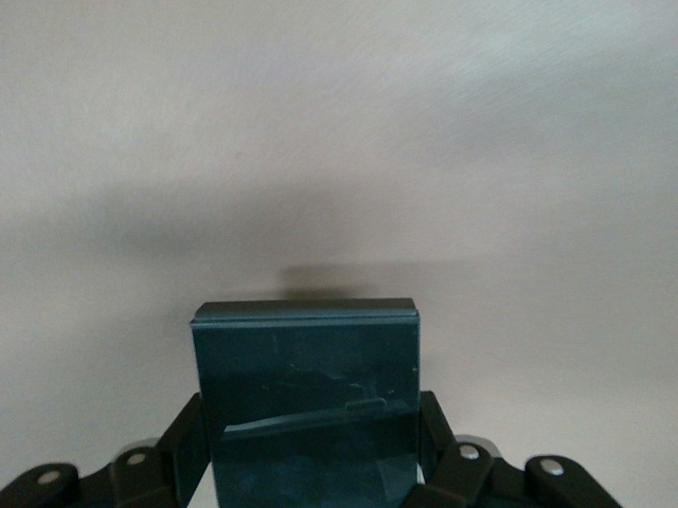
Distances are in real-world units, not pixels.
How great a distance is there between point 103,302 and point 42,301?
2.8cm

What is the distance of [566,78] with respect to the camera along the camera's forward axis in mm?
156

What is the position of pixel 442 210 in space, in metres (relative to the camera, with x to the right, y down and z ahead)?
(0.042, -0.019, 0.171)

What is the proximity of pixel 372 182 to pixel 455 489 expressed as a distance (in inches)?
4.49

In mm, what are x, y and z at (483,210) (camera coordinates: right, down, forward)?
(59, -19, 171)

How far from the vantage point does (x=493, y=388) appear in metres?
0.20

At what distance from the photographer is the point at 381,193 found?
0.17m

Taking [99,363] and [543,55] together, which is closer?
[543,55]

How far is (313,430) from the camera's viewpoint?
13.6cm

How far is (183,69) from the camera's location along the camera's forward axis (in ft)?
0.52

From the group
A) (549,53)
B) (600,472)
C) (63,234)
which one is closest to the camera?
(549,53)

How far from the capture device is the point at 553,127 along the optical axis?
0.529ft

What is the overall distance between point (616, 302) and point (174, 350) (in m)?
0.20

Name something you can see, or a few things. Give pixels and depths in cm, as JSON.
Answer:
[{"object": "phone", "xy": [305, 409], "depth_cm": 13.4}]

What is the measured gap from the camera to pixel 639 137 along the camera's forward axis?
162mm

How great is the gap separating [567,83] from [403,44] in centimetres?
6.5

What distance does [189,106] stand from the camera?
16.1 centimetres
